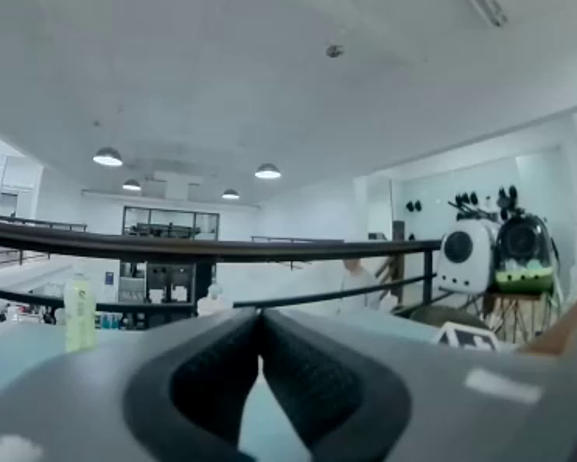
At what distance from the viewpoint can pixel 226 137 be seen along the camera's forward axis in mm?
5003

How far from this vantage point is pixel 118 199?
18.148ft

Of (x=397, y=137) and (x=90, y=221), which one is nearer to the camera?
(x=397, y=137)

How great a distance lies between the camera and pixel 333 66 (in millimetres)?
3053

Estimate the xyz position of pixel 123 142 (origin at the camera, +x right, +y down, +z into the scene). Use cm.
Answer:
(-393.5, -204.8, 452.5)

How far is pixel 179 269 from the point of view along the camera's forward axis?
25.870ft

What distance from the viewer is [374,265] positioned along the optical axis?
348.4cm

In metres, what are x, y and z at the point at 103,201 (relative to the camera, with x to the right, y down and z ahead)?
(-5.109, -0.677, 5.310)

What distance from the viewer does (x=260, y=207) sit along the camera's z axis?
7.04 meters

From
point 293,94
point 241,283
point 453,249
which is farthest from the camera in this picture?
point 241,283

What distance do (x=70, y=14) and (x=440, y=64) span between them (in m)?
4.93

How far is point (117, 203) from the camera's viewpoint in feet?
18.06

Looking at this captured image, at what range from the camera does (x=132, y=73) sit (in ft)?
8.69

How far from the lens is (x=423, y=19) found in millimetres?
2090

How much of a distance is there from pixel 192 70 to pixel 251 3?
1.46m

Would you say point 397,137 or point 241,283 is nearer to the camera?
point 397,137

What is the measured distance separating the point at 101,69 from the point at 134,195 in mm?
3923

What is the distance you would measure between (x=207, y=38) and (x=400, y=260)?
4.29 metres

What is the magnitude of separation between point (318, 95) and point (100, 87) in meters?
3.85

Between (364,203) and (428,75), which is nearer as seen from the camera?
(428,75)

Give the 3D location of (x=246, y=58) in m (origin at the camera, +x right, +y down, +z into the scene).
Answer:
(-0.549, -2.469, 2.780)

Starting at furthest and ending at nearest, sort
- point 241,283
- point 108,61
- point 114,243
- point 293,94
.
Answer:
point 241,283 → point 293,94 → point 108,61 → point 114,243

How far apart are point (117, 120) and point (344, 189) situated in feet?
16.41
